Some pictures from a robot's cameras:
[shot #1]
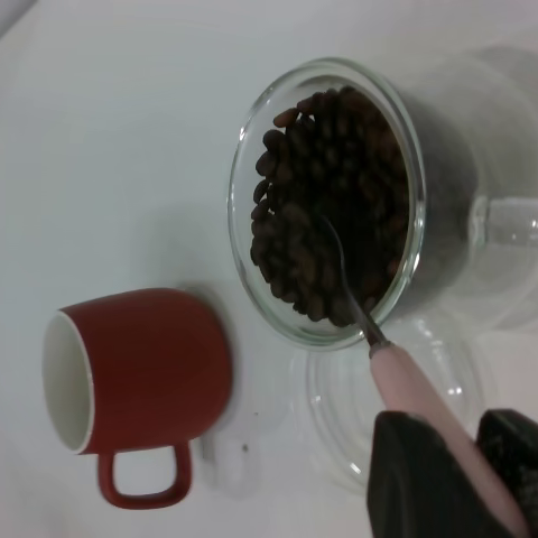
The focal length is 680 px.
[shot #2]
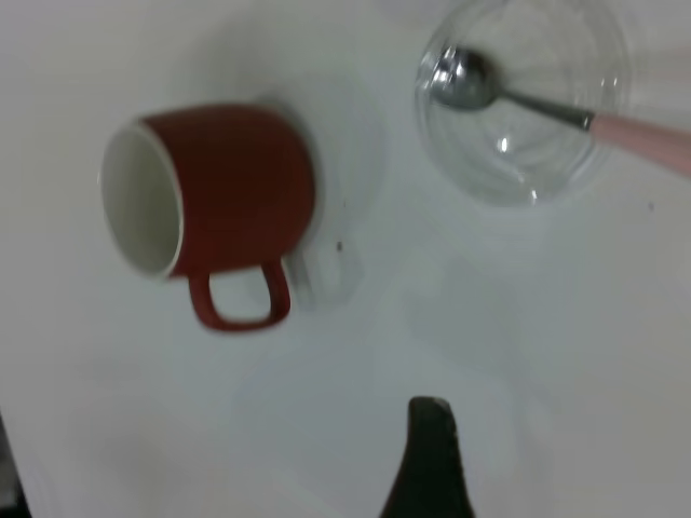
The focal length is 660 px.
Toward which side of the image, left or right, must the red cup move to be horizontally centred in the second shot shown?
Right
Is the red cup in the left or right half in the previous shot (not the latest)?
Left
